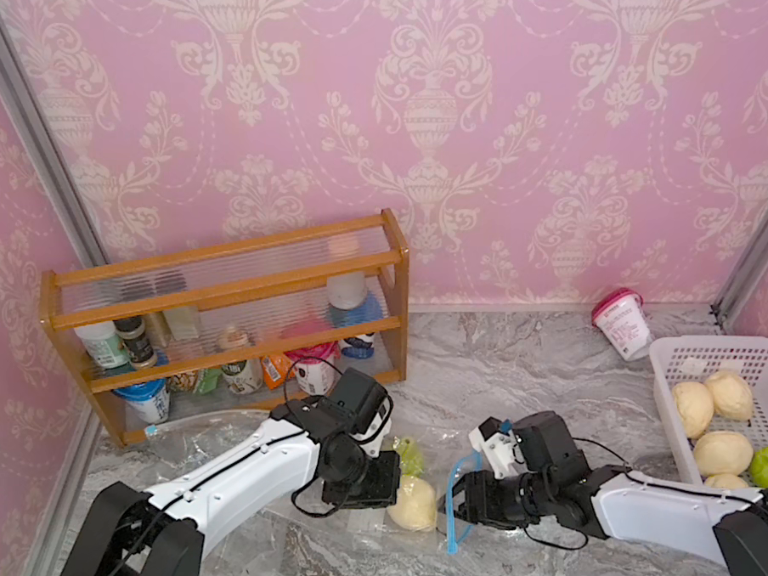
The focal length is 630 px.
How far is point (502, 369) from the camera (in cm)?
113.8
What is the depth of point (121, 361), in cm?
93.4
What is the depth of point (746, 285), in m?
1.183
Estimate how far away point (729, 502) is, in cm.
53.9
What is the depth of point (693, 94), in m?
0.922
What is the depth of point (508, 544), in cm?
92.4
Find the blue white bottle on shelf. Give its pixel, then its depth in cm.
(352, 302), 101.7 cm
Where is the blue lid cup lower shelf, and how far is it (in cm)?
(149, 403), 98.8 cm
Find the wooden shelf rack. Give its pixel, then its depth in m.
(163, 337), 0.954 m
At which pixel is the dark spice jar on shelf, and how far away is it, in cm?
(134, 333), 89.1 cm
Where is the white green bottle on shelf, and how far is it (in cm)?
(102, 341), 89.9 cm
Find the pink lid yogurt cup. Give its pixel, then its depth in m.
(621, 315), 1.126 m
